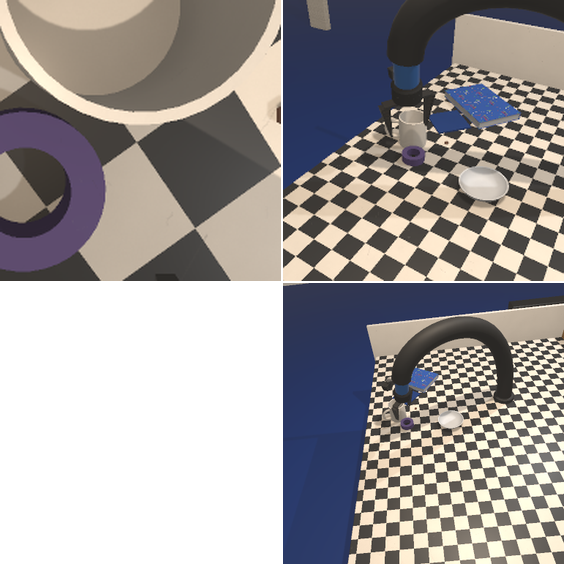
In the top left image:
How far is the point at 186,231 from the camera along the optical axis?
0.711 ft

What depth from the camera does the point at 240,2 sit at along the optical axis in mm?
150

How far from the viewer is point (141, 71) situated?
199mm

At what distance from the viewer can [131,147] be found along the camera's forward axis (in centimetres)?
20.7

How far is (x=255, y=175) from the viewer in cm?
22.1

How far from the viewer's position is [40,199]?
201mm
